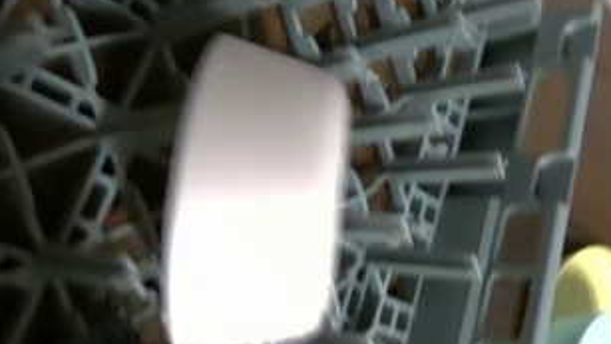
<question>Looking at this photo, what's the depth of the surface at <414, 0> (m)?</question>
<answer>0.408 m</answer>
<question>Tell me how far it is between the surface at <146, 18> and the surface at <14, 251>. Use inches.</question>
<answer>4.3 in</answer>
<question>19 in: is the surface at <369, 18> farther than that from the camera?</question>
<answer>no</answer>
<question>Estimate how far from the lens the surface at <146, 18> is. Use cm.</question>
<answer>29.6 cm</answer>
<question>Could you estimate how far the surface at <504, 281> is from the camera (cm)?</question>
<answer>35.6 cm</answer>
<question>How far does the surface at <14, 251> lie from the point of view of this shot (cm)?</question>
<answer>26.2 cm</answer>
